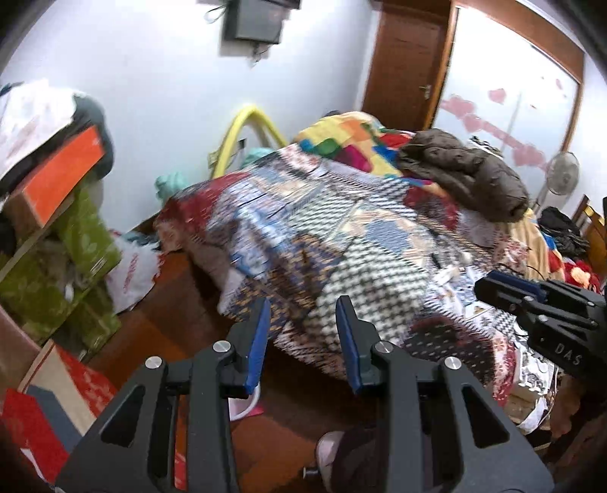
- Give the 3D distance separating pixel (338, 80) and pixel (464, 355). Give it in inches. Roughly is fine. Digits only.
= 100
- Give the 3D distance separating pixel (356, 269) and pixel (466, 273). Give it in inches. Roughly is fine. Digits only.
= 12
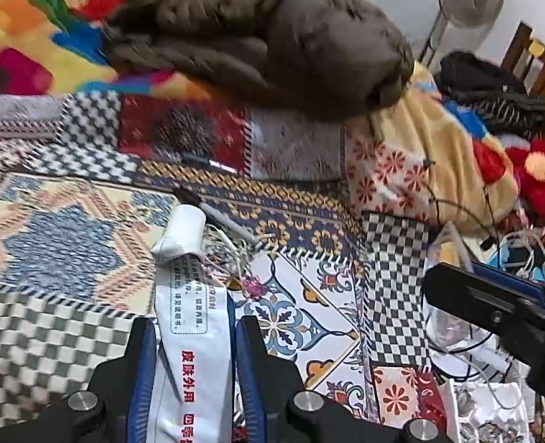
- Give the 3D distance separating pixel (475, 148) and pixel (6, 324). Give it in inches. Roughly is fine. Digits only.
= 34
- Give the 3D distance separating pixel (306, 76) and pixel (296, 353). Give it in inches. Roughly is fine. Digits only.
= 15
